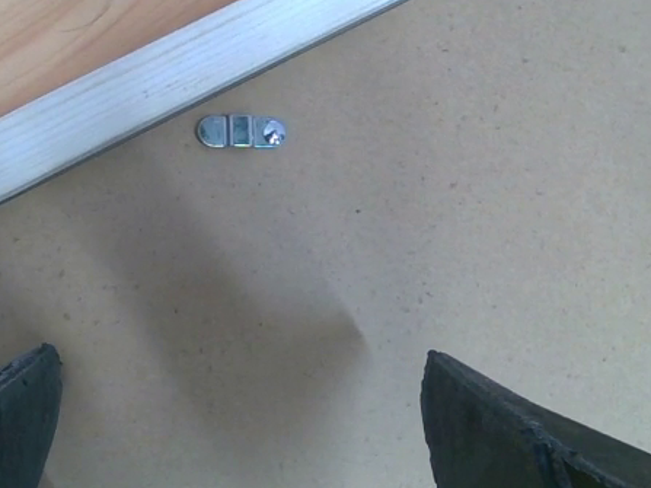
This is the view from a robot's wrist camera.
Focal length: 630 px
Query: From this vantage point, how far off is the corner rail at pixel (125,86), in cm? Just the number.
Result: 14.3
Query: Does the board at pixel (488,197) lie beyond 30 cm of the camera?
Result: no
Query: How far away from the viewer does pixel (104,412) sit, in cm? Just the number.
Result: 16.0
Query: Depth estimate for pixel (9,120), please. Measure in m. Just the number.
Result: 0.134
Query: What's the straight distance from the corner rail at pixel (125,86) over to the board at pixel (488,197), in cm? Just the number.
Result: 11.0
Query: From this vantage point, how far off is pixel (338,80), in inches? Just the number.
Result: 7.1
